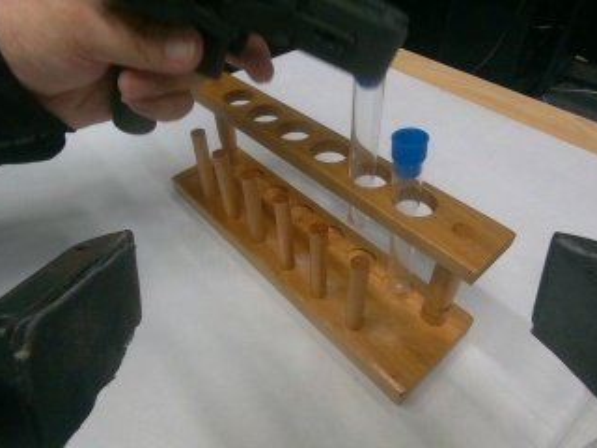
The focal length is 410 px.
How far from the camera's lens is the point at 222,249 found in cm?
29.8

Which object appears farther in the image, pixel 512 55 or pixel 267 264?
pixel 512 55

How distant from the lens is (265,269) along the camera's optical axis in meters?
0.267

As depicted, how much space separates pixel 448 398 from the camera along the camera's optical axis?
0.218 meters

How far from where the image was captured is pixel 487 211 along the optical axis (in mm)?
320

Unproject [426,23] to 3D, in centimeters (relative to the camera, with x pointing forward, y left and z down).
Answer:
(142.7, -45.0, -70.8)

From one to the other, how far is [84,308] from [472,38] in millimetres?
1592

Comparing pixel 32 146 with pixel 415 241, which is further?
pixel 32 146

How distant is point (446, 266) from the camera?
183 mm

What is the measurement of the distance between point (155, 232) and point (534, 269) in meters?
0.275

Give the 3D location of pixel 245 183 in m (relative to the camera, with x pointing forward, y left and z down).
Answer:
(0.242, 0.032, -0.024)

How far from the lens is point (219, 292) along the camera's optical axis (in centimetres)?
27.1

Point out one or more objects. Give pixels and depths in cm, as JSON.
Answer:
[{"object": "wooden rack", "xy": [319, 252], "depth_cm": 21.8}]

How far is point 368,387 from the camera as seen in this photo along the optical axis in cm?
22.3

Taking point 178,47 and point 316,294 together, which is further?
point 316,294

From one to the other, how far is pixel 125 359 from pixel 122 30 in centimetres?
17.7

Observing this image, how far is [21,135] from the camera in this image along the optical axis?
0.225 metres

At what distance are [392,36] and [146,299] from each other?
215mm
